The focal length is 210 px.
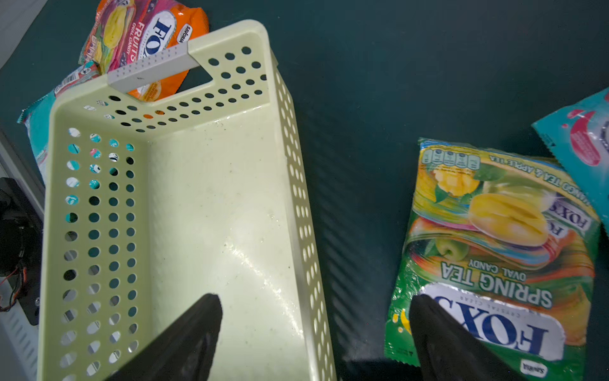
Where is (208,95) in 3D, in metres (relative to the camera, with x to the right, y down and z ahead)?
(-0.104, -0.085, 0.215)

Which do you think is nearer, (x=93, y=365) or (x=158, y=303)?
(x=93, y=365)

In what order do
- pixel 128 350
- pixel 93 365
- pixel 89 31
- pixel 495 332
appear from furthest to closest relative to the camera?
pixel 89 31 > pixel 128 350 > pixel 93 365 > pixel 495 332

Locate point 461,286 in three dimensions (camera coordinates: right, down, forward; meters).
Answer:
(0.112, 0.071, 0.160)

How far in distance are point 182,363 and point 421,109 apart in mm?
236

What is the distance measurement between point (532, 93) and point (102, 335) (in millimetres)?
430

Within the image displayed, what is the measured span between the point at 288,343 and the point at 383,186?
16.5 cm

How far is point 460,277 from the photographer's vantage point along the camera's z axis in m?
0.161

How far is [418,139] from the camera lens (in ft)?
0.665

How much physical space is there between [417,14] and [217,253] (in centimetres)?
31.5

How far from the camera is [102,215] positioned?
20.9cm

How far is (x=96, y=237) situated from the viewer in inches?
8.04

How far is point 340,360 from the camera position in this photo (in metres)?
0.190

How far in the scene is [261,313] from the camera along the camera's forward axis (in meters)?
0.211

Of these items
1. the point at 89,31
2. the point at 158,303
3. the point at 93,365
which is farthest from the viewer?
the point at 89,31

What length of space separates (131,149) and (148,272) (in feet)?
0.439

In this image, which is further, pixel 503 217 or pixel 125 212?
pixel 125 212

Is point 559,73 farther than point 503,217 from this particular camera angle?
Yes

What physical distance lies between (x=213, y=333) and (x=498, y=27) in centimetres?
31.5

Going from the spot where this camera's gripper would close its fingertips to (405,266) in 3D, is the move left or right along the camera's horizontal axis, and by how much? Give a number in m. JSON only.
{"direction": "right", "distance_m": 0.075}

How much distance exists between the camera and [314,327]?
14.6cm

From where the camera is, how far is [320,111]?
0.228m

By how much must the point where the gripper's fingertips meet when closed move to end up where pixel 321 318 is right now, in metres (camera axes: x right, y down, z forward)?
(0.007, 0.047, 0.073)

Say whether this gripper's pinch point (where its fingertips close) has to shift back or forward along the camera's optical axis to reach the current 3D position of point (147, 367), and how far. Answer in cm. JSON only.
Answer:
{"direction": "back", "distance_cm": 3.8}

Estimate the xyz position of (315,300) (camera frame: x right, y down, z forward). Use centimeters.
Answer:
(0.2, 8.0, 15.8)

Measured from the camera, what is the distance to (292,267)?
0.691 ft

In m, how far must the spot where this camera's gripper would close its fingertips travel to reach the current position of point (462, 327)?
0.056
